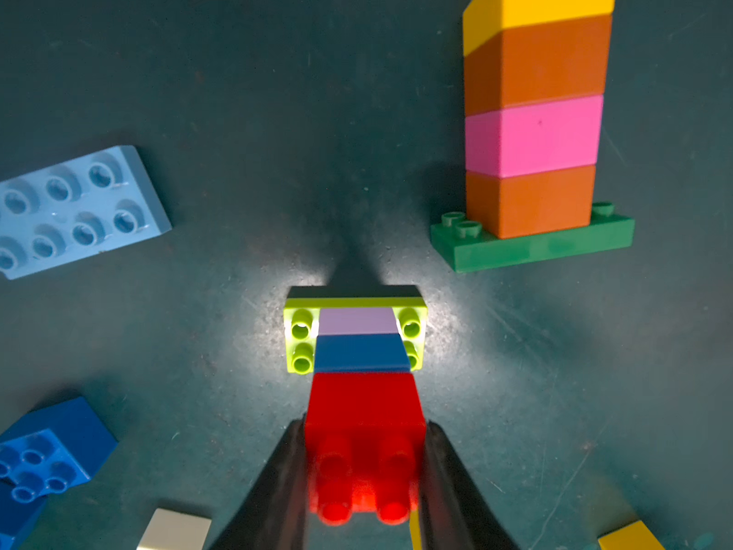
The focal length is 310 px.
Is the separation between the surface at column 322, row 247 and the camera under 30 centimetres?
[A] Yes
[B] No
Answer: [A] Yes
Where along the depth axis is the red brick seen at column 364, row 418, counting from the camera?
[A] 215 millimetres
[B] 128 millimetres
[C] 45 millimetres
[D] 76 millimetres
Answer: [D] 76 millimetres
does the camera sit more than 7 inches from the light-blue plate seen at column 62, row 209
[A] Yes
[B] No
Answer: [B] No
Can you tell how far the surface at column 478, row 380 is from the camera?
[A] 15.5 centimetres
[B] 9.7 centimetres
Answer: [A] 15.5 centimetres
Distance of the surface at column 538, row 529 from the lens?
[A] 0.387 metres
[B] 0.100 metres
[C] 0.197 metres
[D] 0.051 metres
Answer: [C] 0.197 metres
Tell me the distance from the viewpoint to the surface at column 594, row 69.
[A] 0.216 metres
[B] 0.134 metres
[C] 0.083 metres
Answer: [C] 0.083 metres
